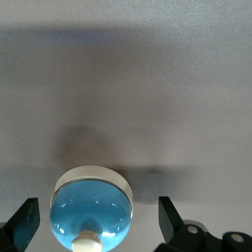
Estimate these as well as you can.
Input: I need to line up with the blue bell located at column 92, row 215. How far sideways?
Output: Left 0.002 m.
